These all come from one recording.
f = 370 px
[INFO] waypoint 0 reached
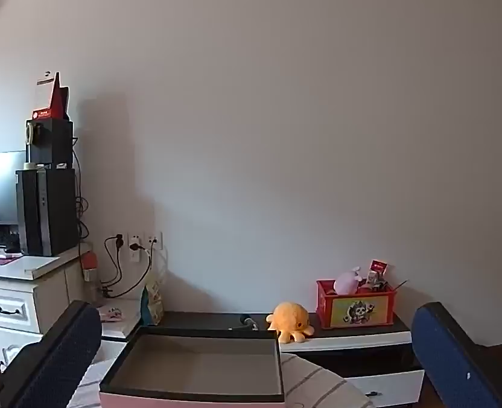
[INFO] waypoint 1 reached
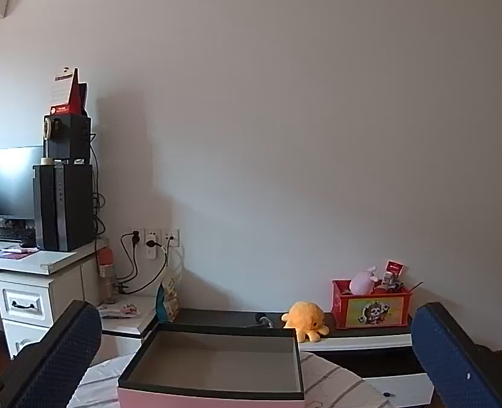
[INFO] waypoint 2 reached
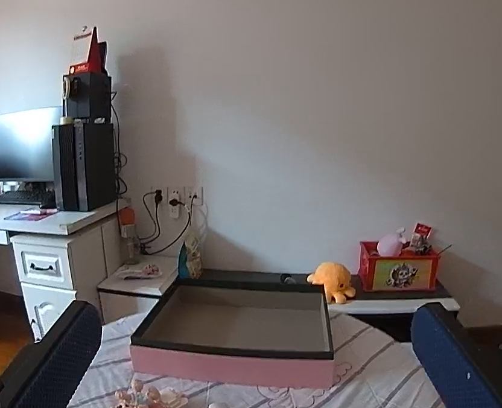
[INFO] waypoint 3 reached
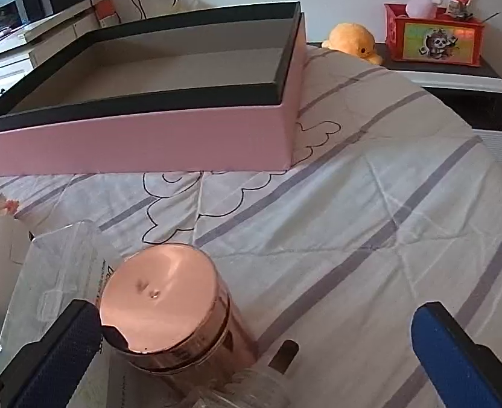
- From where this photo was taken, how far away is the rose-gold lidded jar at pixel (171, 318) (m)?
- I'd estimate 0.11 meters.
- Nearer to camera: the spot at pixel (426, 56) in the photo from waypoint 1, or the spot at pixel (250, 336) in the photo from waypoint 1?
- The spot at pixel (250, 336) in the photo from waypoint 1 is the nearer one.
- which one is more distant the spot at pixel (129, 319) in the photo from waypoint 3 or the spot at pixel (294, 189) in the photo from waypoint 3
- the spot at pixel (294, 189) in the photo from waypoint 3
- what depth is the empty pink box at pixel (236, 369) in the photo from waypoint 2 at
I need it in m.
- Its depth is about 0.46 meters.
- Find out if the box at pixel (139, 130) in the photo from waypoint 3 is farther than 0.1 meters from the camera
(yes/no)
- yes
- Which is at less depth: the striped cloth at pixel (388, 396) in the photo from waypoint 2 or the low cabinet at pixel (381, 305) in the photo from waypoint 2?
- Pretty sure it's the striped cloth.
